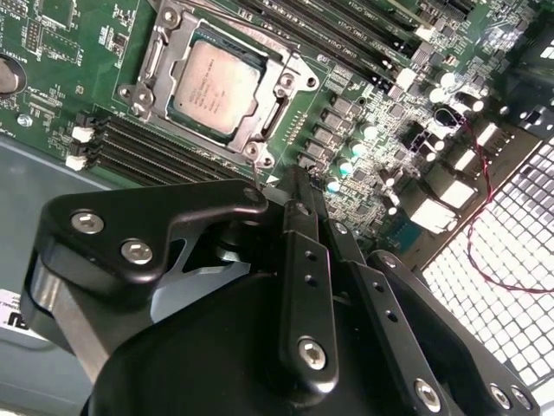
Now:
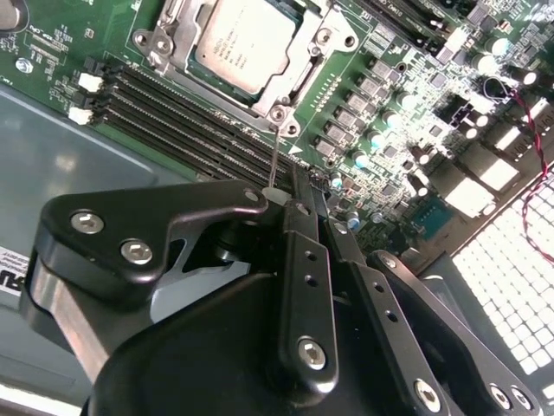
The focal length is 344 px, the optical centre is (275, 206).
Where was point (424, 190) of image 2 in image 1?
[393, 209]
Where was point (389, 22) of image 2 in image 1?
[344, 64]
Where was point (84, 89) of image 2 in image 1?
[77, 140]
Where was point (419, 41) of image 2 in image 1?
[374, 78]
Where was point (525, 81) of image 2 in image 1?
[474, 109]
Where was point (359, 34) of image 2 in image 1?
[319, 75]
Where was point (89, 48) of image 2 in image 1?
[80, 102]
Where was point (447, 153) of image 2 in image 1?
[413, 174]
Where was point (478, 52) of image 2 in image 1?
[430, 84]
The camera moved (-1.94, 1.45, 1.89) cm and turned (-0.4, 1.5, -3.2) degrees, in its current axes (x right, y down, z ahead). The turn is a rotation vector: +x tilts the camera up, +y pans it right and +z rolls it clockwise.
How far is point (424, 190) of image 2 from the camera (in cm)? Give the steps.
In image 1: (393, 209)
Lens distortion: small
With the camera's turn undone = (393, 209) rotated by (0.4, -1.5, 3.2) degrees = (383, 213)
Shift in x = 383 - 424 = -41 px
Pixels from centre = 383 - 275 = 108 px
Depth = (focal length * move right - pixels from centre * move ahead) / shift = (344 * (-1.94) - 108 * 1.89) / (-41) = (-667.36 - 204.12) / (-41) = -871.48 / (-41) = 21.3 cm
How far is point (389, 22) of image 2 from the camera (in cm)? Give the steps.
In image 1: (344, 64)
Lens distortion: small
With the camera's turn undone = (344, 64) rotated by (0.4, -1.5, 3.2) degrees = (343, 66)
Shift in x = 343 - 389 = -46 px
Pixels from centre = 343 - 275 = 68 px
Depth = (focal length * move right - pixels from centre * move ahead) / shift = (344 * (-1.94) - 68 * 1.89) / (-46) = (-667.36 - 128.52) / (-46) = -795.88 / (-46) = 17.3 cm
